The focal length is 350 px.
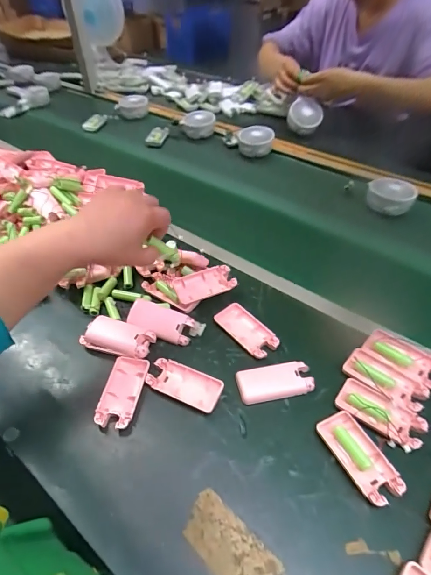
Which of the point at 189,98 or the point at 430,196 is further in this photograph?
the point at 189,98

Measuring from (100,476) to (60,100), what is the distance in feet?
4.670

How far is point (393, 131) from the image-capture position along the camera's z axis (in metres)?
0.883

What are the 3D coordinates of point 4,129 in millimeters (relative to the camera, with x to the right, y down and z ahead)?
(-721, -530, 1190)

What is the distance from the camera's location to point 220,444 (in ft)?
1.265

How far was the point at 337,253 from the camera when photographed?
67.6 centimetres

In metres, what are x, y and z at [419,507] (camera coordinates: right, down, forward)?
(0.206, 0.225, 0.344)

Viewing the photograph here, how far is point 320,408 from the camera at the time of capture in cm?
41.7

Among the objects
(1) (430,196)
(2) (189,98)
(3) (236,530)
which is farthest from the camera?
(2) (189,98)

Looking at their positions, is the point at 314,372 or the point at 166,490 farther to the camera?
the point at 314,372

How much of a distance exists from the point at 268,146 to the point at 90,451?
773mm

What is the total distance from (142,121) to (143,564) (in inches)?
43.74

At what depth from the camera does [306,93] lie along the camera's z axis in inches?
36.95

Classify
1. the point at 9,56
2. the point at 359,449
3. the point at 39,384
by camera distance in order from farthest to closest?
1. the point at 9,56
2. the point at 39,384
3. the point at 359,449

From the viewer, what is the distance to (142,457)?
0.378 meters

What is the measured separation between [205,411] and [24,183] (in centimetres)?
55.5

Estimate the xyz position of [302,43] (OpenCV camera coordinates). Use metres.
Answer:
(0.244, -0.687, 1.064)

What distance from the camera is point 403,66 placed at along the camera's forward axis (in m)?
1.000

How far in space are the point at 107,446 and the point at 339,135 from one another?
2.997ft

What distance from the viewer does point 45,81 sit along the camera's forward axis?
55.90 inches

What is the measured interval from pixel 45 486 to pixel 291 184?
0.744 metres

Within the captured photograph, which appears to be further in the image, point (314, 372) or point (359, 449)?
point (314, 372)

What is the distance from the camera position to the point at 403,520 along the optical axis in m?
0.336
